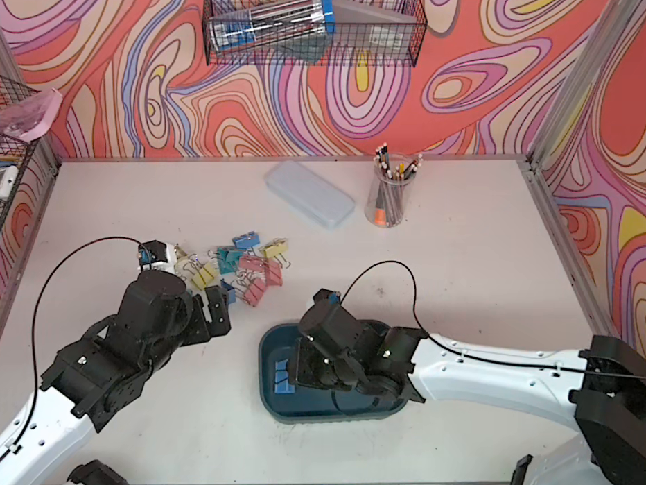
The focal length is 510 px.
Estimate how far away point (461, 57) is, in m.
1.066
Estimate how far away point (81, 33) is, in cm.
101.2
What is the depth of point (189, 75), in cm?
109.1
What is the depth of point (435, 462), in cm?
82.1
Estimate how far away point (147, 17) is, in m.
0.992
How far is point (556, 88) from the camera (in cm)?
112.3
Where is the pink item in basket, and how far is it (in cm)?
(28, 119), 78.5 cm
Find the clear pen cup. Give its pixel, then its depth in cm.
(394, 175), 97.4 cm
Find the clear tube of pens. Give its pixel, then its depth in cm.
(314, 15), 79.4 cm
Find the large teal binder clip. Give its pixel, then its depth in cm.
(228, 259), 101.5 cm
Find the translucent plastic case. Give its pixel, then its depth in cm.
(313, 195), 113.8 cm
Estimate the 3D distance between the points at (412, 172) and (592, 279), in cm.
46.3
